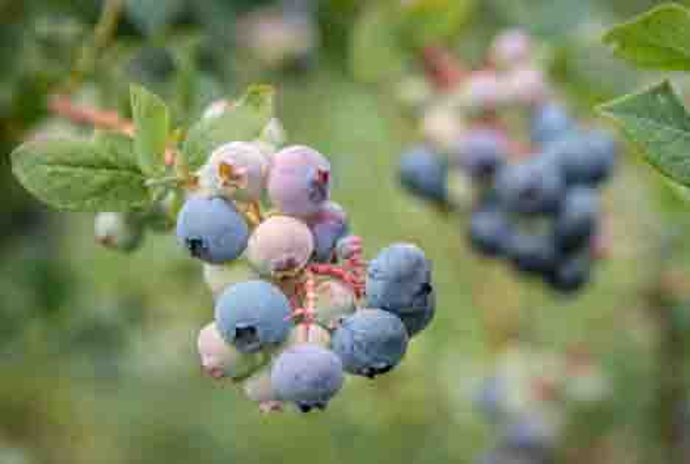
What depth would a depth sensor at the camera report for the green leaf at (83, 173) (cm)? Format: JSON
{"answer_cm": 33.5}
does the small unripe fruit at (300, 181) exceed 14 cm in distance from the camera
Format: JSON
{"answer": true}
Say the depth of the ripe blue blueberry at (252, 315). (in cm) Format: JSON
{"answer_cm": 30.4}
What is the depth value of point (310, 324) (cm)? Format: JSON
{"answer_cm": 31.1}
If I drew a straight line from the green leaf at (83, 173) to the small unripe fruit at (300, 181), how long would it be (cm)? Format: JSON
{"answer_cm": 4.9}
